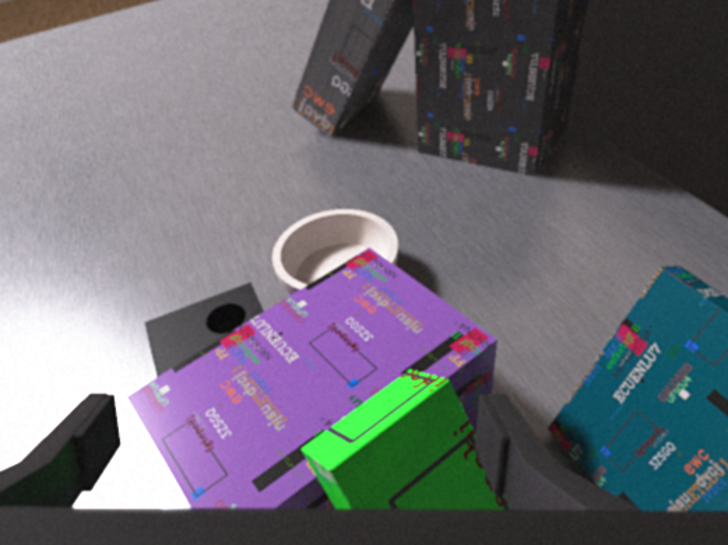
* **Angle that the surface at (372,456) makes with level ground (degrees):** 54
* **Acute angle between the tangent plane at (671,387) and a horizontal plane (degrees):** 65
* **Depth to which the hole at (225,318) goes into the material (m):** 0.012
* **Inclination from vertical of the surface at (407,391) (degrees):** 54
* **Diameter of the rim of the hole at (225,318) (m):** 0.022
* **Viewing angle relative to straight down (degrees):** 47
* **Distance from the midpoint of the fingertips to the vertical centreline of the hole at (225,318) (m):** 0.142
